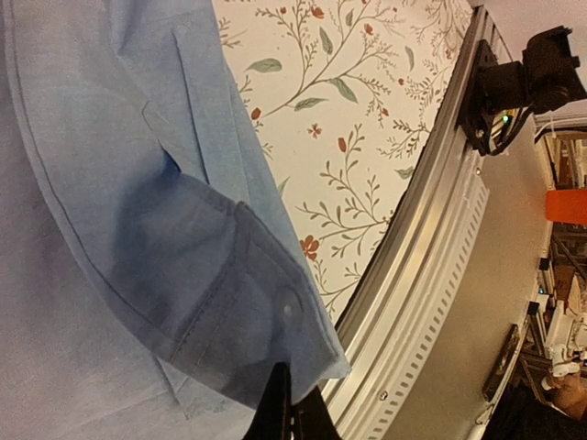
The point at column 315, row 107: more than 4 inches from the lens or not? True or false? True.
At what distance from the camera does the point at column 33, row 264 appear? About 12.1 centimeters.
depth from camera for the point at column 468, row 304 About 34.0 centimeters.
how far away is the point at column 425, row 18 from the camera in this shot About 28.6 centimeters.
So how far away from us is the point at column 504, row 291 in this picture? About 41.8 centimeters.
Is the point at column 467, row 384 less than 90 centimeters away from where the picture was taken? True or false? True.
